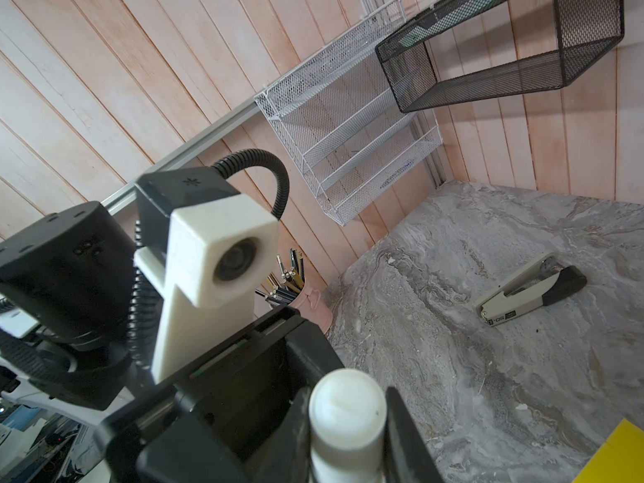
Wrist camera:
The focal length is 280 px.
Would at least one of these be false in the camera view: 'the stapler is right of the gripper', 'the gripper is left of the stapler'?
no
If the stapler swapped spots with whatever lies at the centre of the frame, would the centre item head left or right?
right
